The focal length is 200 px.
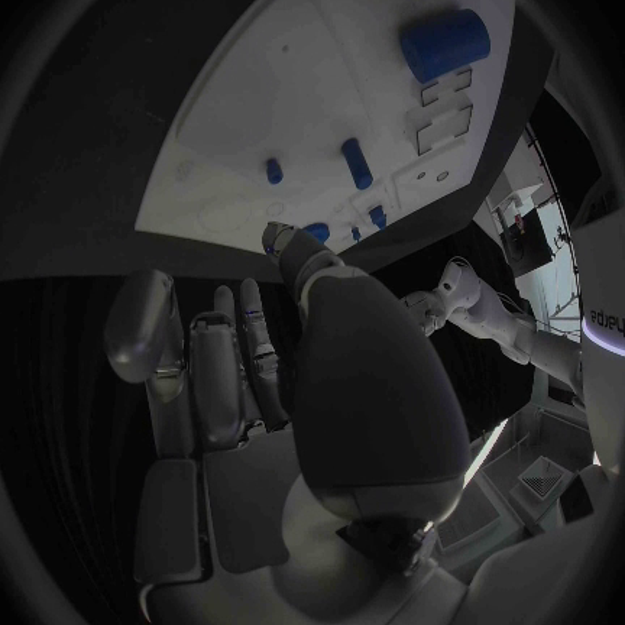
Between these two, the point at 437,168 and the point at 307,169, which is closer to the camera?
the point at 307,169

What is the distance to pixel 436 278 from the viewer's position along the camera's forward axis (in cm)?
111.6

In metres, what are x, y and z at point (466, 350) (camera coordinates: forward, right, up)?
(1.075, 1.037, -0.203)

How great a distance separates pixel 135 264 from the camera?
193 mm

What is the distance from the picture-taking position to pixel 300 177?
176 millimetres

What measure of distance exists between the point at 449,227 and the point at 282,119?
641 mm

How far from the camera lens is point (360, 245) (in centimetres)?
44.3

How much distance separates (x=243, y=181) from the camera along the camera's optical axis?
0.166 m

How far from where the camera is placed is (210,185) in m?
0.153

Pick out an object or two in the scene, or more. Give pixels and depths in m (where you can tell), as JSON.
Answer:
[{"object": "cylinder", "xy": [446, 44]}, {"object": "board", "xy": [278, 128], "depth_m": 0.117}]

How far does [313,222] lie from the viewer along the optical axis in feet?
0.928

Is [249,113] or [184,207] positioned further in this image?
[184,207]

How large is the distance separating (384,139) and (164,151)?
20.4cm

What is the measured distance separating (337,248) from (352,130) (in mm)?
270

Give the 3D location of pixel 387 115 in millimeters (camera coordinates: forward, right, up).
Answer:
(140, 71, 147)

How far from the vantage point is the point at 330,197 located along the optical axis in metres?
0.235

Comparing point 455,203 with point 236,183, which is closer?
point 236,183

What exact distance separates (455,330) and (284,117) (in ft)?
4.572
